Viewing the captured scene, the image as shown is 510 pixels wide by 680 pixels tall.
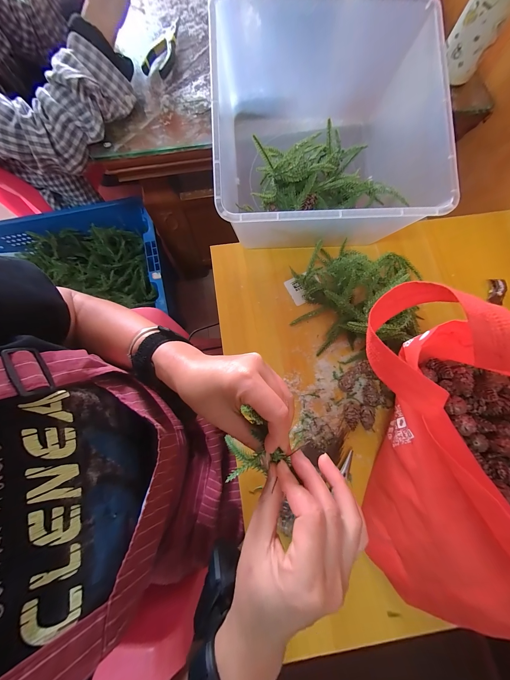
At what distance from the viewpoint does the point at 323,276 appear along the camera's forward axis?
1.197ft

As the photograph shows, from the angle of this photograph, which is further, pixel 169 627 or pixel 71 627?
pixel 169 627

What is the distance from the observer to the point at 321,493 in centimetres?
17.1

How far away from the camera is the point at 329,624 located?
1.064 ft

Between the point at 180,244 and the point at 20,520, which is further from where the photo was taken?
the point at 180,244

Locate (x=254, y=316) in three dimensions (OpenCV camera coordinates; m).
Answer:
(-0.001, -0.040, 0.395)

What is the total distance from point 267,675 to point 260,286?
40.3 cm

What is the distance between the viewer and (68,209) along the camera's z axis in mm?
687

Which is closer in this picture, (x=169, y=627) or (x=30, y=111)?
(x=169, y=627)

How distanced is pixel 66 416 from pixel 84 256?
0.74 m

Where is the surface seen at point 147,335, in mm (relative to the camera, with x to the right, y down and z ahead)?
(-112, -5, 244)

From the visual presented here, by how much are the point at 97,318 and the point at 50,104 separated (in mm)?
402

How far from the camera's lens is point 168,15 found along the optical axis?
50.9 centimetres

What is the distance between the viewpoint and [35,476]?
0.17m

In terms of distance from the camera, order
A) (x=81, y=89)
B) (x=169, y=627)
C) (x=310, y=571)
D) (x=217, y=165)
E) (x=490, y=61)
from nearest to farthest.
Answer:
(x=310, y=571) → (x=217, y=165) → (x=169, y=627) → (x=81, y=89) → (x=490, y=61)

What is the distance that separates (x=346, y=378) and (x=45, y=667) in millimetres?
359

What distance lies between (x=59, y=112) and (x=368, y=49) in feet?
1.63

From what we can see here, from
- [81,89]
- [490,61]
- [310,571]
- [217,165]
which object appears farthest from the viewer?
[490,61]

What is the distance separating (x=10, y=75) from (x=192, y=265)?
0.56 meters

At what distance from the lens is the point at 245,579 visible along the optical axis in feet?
0.54

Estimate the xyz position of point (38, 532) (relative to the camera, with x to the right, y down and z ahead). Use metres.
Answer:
(-0.142, 0.125, 0.155)

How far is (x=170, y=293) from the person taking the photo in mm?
1073

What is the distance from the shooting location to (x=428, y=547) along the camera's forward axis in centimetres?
25.8
